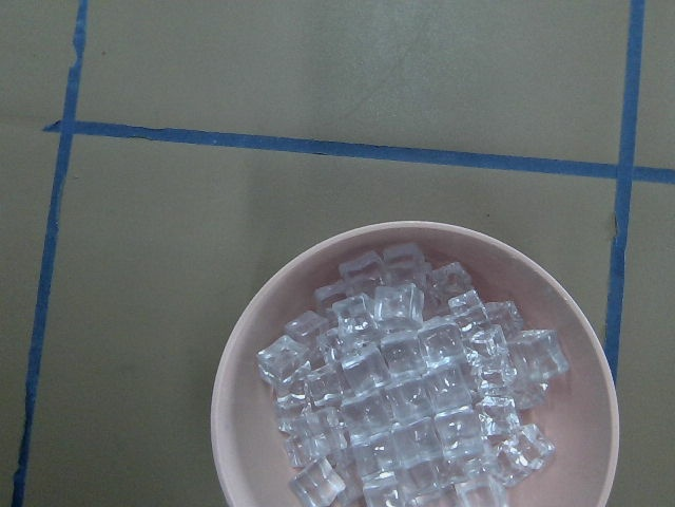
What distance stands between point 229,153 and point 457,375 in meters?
0.22

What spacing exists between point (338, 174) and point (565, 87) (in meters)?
0.17

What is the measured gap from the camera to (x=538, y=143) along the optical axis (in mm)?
342

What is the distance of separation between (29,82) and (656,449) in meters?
0.52

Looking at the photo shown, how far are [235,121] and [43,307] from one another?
198mm

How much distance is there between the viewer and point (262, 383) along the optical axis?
298 millimetres

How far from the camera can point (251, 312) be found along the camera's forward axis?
251 millimetres

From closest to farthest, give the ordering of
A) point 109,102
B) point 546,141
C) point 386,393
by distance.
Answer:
1. point 386,393
2. point 546,141
3. point 109,102

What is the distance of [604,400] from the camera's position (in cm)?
24.3

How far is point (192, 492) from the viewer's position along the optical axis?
1.129 feet

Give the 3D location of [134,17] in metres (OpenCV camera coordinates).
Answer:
(-0.154, -0.177, 0.367)

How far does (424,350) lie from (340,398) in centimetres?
5.9

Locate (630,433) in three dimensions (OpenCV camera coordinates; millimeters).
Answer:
(197, 123, 328)

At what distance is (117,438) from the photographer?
1.152 feet

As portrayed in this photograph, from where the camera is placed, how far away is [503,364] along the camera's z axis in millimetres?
283

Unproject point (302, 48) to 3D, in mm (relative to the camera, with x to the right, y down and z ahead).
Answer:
(-27, -149, 357)

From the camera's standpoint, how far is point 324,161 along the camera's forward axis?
0.35m

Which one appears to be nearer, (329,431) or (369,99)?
(329,431)

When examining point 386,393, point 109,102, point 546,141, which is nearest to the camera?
point 386,393

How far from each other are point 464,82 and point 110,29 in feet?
0.88

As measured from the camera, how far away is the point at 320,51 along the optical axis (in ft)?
1.17

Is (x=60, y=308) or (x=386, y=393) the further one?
(x=60, y=308)

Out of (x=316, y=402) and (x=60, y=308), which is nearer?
(x=316, y=402)
